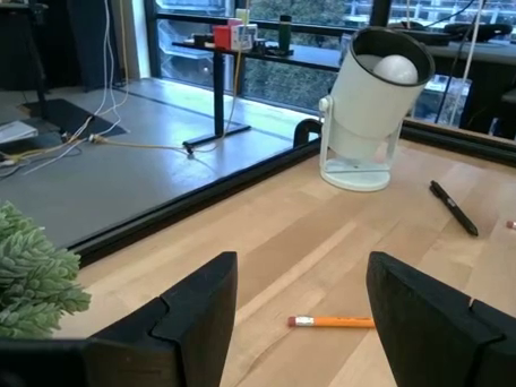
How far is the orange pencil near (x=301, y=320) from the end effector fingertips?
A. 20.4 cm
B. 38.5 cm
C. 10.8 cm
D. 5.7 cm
A
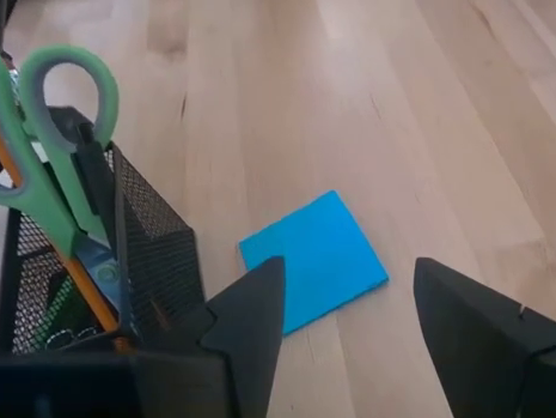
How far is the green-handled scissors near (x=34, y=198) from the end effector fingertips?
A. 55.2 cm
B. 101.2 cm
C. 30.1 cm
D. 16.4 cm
D
